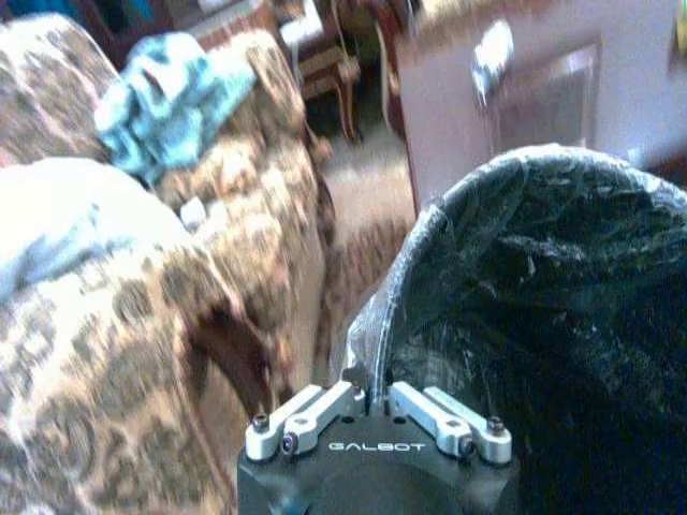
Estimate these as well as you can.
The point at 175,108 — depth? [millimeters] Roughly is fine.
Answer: 1056 millimetres.
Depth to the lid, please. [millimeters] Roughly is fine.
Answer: Not in frame.
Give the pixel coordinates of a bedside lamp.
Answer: No bedside lamp visible.
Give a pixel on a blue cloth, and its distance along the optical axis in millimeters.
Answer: 161,97, 1041 millimetres
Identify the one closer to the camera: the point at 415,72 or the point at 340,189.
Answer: The point at 415,72.
